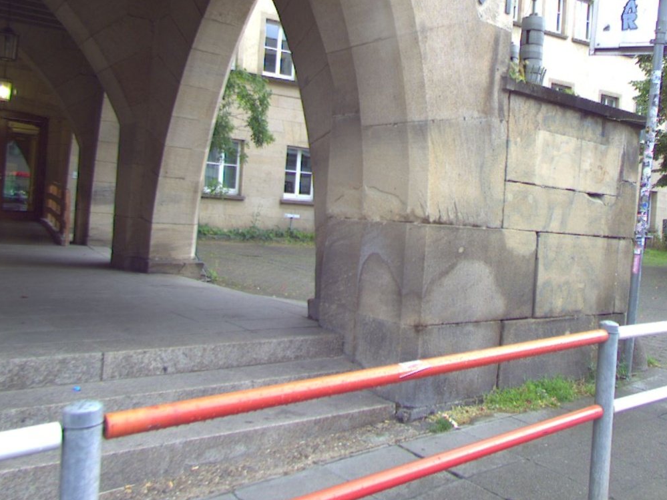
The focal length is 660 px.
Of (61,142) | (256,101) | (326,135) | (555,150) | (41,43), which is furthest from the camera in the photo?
(61,142)

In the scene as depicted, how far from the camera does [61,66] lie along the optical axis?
38.5 ft

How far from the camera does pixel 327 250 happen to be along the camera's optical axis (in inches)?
193

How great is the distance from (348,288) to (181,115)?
3.82 m

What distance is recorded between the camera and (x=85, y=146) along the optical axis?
12.0 metres

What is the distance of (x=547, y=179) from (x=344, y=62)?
170 cm

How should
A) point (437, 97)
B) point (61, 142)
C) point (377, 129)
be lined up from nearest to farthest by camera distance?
point (437, 97) < point (377, 129) < point (61, 142)

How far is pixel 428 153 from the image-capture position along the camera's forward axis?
13.4 feet

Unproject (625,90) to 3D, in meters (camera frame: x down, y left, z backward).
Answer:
(-6.91, -13.15, -28.78)

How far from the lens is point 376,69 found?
13.8 ft

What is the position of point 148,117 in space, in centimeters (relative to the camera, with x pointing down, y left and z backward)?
(-154, 221, -804)

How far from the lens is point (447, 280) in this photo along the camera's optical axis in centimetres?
422

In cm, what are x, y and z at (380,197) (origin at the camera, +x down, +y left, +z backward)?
(-33, -31, -435)

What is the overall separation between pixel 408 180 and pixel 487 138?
26.2 inches

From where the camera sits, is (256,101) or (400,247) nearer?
(400,247)

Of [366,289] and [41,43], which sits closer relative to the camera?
[366,289]

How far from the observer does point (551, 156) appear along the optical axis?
4791 millimetres

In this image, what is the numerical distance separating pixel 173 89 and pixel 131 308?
11.0 ft

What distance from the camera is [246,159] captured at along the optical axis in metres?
8.96

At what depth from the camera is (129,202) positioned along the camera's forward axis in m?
8.07

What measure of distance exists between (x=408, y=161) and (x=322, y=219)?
1177mm

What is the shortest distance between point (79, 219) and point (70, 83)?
2311 millimetres

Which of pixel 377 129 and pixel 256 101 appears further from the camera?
pixel 256 101
